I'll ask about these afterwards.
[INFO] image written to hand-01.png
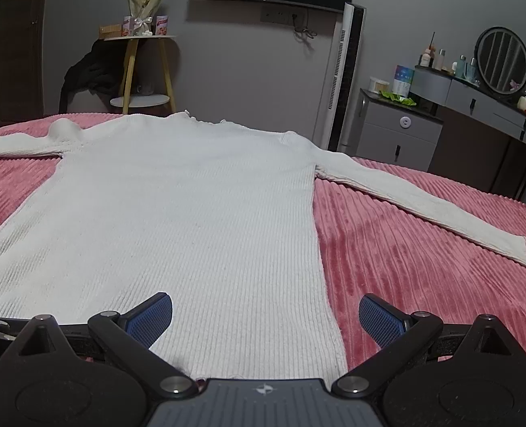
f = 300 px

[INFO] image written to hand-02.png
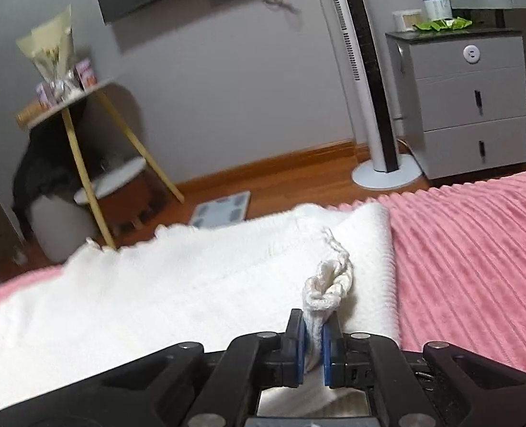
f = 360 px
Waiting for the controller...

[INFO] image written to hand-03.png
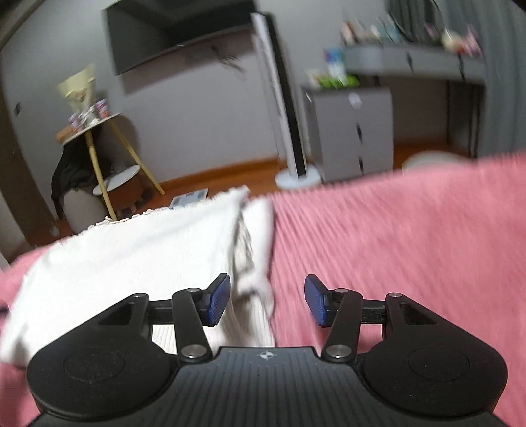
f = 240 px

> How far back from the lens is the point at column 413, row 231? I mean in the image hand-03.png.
About 0.220 meters
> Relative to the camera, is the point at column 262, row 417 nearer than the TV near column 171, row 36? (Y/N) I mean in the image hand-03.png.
Y
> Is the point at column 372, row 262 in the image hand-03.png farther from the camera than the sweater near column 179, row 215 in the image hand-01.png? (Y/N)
N
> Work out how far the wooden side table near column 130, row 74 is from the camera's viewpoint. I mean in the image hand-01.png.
About 1.442 meters
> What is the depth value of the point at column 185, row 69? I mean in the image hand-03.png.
About 1.270 meters
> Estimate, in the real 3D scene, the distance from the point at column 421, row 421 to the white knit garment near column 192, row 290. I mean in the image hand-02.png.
About 0.209 meters
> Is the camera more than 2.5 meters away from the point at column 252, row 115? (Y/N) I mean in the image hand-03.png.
N
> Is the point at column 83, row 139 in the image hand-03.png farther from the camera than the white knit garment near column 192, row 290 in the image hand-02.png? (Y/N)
Y
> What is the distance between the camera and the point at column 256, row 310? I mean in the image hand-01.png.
About 0.228 meters
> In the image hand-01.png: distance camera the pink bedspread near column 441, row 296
About 0.264 meters
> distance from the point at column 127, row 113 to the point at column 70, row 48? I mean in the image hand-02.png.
About 0.465 meters
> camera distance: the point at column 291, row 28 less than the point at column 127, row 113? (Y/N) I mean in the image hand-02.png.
Y
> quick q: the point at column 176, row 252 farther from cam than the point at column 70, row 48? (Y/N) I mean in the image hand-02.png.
N
